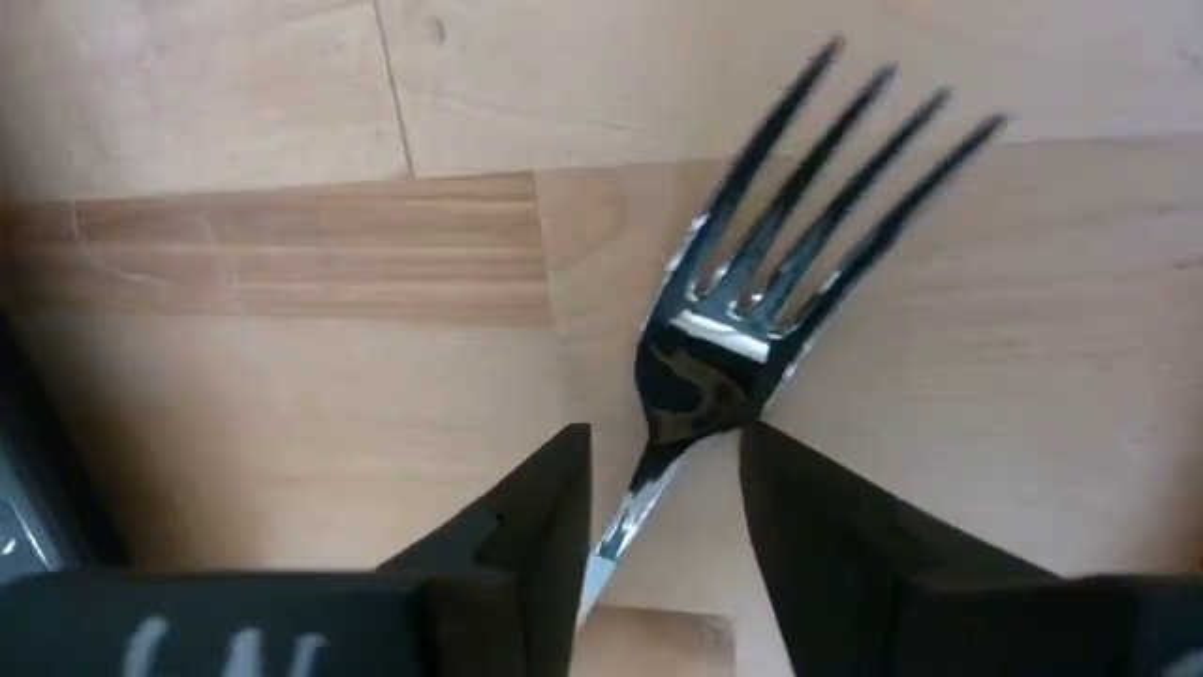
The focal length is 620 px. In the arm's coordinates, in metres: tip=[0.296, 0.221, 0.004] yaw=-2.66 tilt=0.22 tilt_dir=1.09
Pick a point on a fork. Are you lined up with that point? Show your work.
Fork: pixel (724, 345)
Going straight down, the gripper lands at: (663, 443)
Gap right in the image ≈ 0.008 m
Gap up in the image ≈ 0.020 m
Image right, in the arm's axes = (cos(yaw), sin(yaw)) = (cos(-2.66), sin(-2.66)) = (-0.886, -0.463)
Image up, in the arm's axes = (-sin(yaw), cos(yaw)) = (0.463, -0.886)
Move = gap right × image right + gap up × image up = 0.008 × (-0.886, -0.463) + 0.020 × (0.463, -0.886) = (0.002, -0.021) m
Goal = tip + move = (0.296, 0.221) + (0.002, -0.021) = (0.298, 0.200) m
Distance to move = √(0.002² + (-0.021)²) = 0.021 m
Lined up (within 0.02 m)? 0.021 ≥ 0.02, so no
